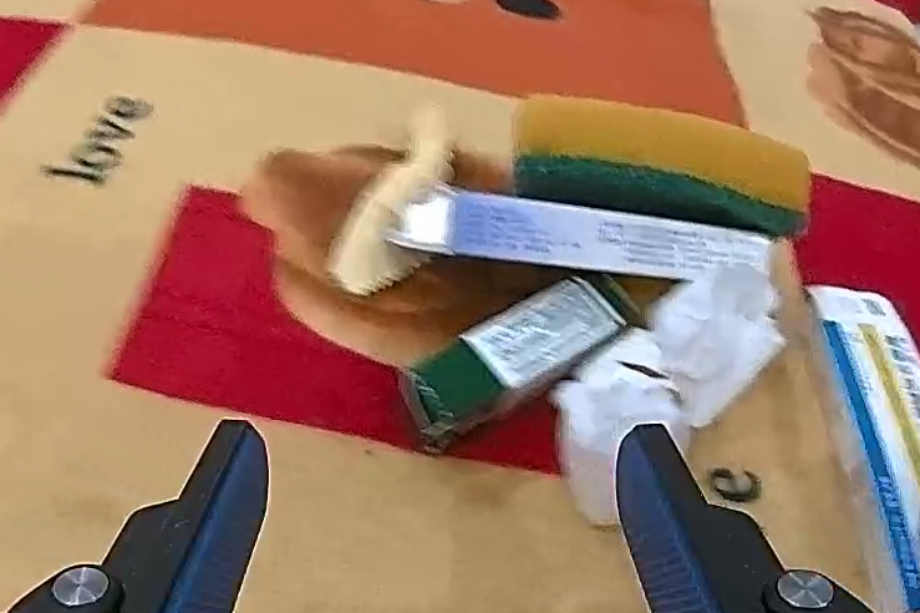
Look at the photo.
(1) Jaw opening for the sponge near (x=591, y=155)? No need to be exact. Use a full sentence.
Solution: The sponge near (x=591, y=155) is approximately 3 cm in width.
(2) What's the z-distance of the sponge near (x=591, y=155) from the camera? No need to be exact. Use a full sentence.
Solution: The sponge near (x=591, y=155) sits 23 cm from the camera.
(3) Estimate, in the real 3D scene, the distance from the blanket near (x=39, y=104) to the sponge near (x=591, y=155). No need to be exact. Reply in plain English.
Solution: Straight-line distance, the blanket near (x=39, y=104) to the sponge near (x=591, y=155): 23 cm.
